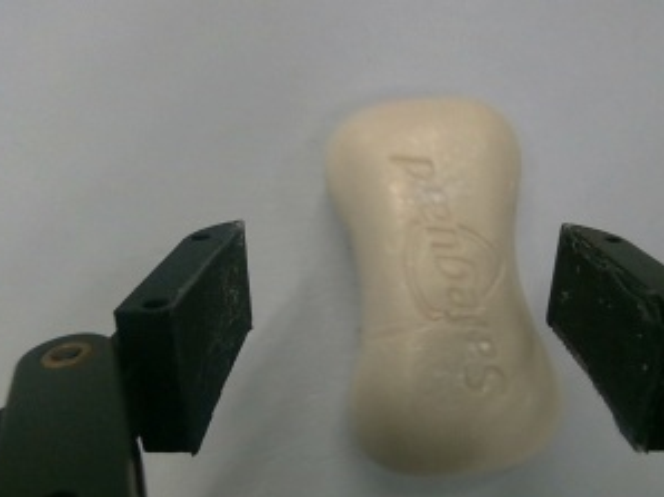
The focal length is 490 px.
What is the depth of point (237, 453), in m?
0.13
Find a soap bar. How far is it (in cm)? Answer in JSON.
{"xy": [453, 388], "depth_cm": 10.6}
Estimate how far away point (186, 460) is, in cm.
13.2
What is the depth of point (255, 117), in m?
0.15
